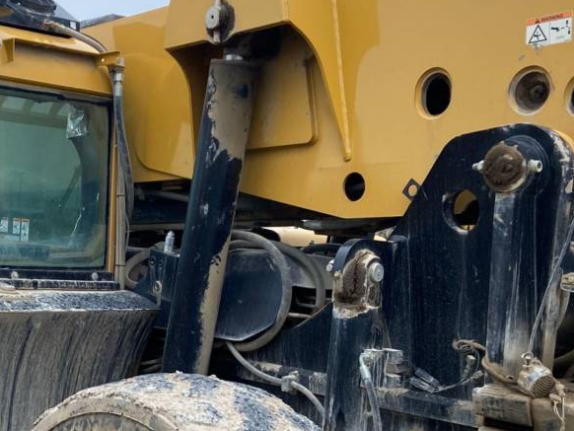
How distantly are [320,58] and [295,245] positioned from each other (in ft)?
3.04

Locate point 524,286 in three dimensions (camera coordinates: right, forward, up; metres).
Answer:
(0.54, 2.50, -0.17)

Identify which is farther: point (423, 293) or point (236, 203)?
point (236, 203)

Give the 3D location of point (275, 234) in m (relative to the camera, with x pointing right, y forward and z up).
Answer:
(-0.04, 3.81, -0.07)

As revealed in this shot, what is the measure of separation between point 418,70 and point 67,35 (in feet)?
5.13

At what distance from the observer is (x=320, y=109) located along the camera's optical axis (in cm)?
315

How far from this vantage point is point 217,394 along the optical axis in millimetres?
2508

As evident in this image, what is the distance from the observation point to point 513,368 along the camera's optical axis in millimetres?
2481

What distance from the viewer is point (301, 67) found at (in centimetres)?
318

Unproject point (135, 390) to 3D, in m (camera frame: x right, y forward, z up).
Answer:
(-0.36, 2.49, -0.42)

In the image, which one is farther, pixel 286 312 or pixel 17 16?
pixel 17 16

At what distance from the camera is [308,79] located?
10.4 ft

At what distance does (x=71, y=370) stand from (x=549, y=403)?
5.97 feet

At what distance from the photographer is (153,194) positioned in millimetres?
4022

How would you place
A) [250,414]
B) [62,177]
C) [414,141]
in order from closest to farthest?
[250,414] → [414,141] → [62,177]

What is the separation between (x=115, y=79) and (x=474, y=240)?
1782 millimetres

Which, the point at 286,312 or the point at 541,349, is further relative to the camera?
the point at 286,312

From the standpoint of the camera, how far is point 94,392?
2586mm

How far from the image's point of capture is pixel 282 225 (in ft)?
11.4

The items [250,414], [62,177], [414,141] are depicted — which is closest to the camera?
[250,414]

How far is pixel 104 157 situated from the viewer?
12.8 ft

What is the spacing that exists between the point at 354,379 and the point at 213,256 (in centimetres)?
66

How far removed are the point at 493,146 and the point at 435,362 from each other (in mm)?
555
